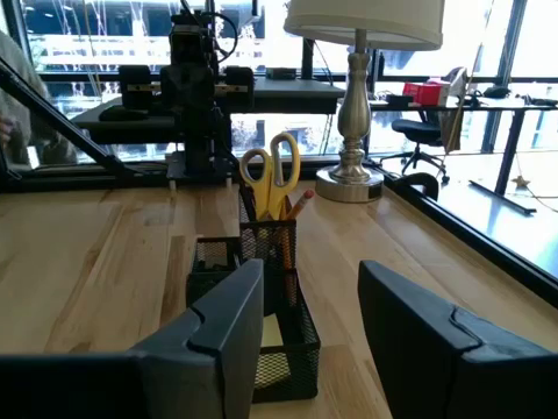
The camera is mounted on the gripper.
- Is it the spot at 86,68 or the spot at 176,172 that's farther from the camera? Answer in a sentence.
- For the spot at 86,68 versus the spot at 176,172, the deeper object is the spot at 86,68.
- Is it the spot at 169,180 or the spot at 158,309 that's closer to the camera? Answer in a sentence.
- Of the spot at 158,309 and the spot at 169,180, the one nearer the lens is the spot at 158,309.
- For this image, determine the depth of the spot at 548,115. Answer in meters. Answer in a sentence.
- Measured from the camera, the spot at 548,115 is 4.115 meters away.
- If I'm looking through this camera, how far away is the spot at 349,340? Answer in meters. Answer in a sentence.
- The distance between the lens and the spot at 349,340 is 0.345 meters.
